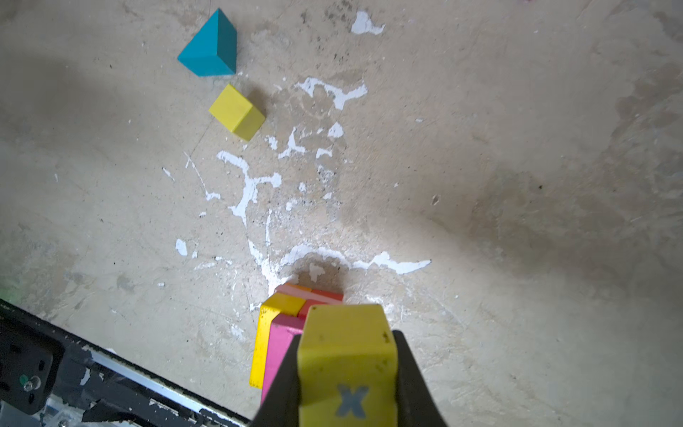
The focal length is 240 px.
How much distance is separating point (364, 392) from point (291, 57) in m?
0.259

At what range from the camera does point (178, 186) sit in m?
0.248

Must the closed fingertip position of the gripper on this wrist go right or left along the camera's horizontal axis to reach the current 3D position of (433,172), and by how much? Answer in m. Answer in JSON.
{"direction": "right", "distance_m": 0.086}

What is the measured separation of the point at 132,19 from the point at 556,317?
49.7 cm

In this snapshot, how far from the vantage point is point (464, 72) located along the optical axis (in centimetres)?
22.0

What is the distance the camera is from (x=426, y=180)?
0.729ft

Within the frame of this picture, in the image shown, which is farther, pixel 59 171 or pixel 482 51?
pixel 59 171

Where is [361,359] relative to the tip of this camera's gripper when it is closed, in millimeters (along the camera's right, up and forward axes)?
(7, 10, -24)

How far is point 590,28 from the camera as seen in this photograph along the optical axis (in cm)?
20.9

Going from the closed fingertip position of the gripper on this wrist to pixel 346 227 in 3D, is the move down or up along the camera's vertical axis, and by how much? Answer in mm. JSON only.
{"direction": "up", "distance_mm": 37}

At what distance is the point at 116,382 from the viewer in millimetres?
253

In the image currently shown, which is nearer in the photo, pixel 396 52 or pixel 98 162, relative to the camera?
pixel 396 52

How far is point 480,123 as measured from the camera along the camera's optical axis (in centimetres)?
21.8

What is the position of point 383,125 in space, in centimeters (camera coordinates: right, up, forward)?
(4.0, 7.6, 22.7)

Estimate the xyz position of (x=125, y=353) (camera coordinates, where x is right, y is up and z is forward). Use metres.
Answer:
(-0.227, -0.139, 0.253)

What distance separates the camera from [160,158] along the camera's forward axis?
0.820 ft

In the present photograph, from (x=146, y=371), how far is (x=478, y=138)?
0.395 meters

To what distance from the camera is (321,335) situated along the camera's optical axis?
76 mm

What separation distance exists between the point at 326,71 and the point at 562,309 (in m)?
0.293

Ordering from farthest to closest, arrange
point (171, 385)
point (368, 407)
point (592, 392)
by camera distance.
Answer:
point (171, 385)
point (592, 392)
point (368, 407)

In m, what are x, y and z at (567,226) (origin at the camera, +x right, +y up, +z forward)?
(0.198, -0.011, 0.210)

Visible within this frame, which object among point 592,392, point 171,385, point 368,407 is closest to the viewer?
point 368,407

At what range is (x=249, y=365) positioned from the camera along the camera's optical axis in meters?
0.239

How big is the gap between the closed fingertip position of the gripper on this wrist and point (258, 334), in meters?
0.108

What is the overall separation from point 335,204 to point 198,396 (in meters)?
0.233

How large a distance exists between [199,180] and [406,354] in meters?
0.245

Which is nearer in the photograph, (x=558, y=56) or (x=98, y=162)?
(x=558, y=56)
